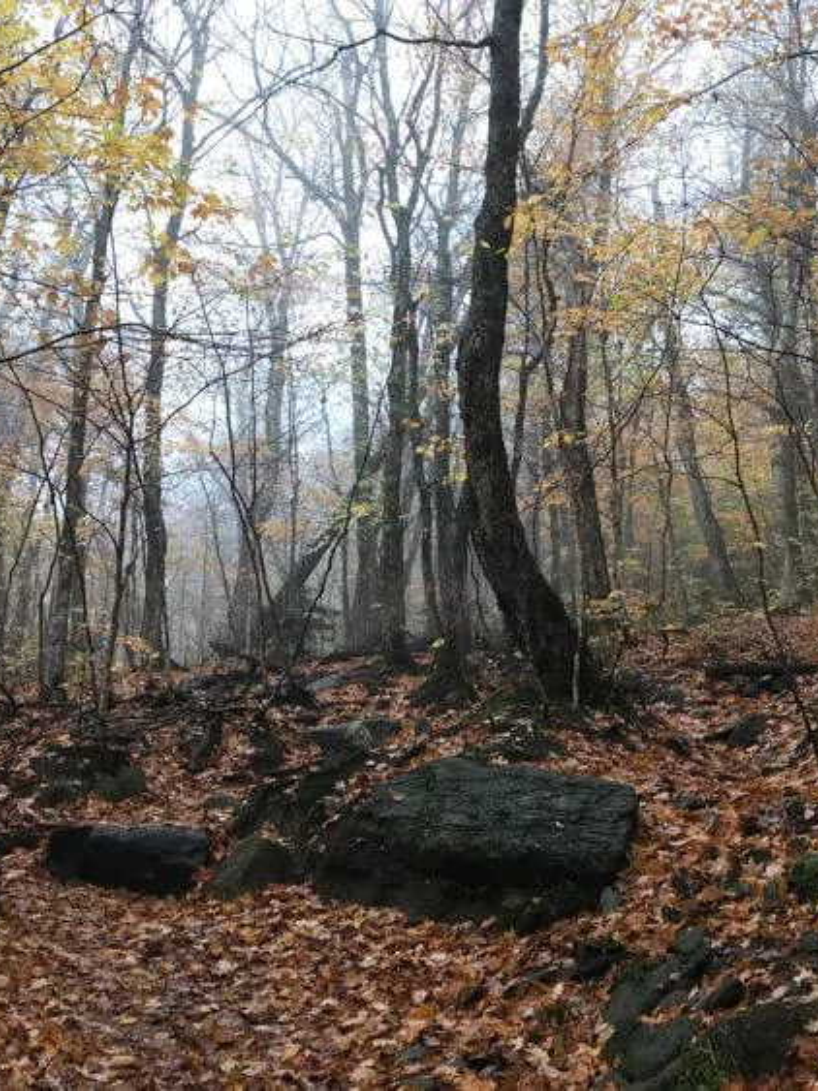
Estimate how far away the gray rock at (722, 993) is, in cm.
427.7
